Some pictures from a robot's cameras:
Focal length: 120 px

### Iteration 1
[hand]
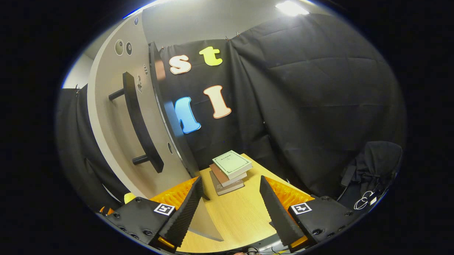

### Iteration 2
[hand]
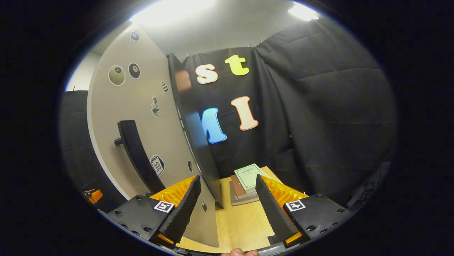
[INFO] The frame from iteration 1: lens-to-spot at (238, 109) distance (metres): 0.985
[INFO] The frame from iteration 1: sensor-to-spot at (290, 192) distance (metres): 0.088
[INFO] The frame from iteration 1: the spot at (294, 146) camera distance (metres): 0.826
